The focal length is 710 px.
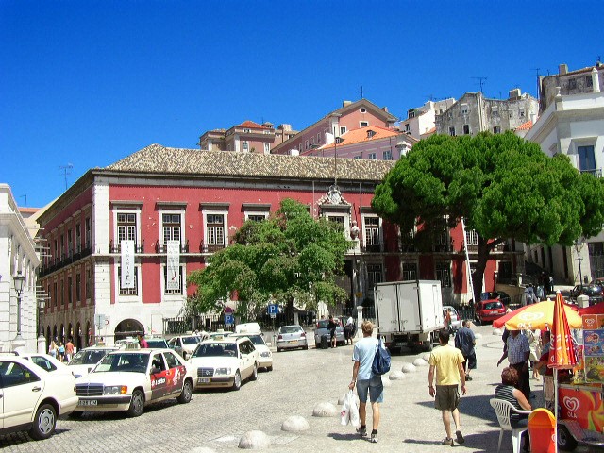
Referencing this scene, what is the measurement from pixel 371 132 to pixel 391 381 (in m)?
59.1

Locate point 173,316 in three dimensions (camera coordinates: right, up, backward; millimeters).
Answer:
(-8336, -5832, -46094)

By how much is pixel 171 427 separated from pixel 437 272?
43.5 metres

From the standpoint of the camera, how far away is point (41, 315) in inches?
2429

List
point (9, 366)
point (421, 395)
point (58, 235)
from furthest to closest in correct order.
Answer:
point (58, 235), point (421, 395), point (9, 366)

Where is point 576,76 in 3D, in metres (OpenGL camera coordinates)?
(27.09, 14.78, -70.38)

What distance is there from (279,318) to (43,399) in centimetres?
3191

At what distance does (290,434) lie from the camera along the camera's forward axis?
40.4 feet

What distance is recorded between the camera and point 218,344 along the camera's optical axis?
21.7 m

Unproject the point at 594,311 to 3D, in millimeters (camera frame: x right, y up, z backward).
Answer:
(4270, -1249, -10414)

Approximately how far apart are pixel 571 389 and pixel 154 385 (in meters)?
9.70

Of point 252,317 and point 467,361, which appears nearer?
point 467,361

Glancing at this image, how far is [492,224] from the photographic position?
4450cm

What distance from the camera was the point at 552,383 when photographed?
34.7 feet

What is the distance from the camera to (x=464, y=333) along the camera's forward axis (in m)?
17.0

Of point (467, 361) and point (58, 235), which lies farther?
point (58, 235)

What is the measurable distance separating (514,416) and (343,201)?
43.2 meters

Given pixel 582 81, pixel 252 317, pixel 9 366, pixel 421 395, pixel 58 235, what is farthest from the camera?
pixel 582 81

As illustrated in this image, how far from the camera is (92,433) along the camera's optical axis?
13.8 meters

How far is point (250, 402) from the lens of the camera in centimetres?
1761

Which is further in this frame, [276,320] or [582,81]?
[582,81]

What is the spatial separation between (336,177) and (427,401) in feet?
123

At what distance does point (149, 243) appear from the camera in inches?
1834
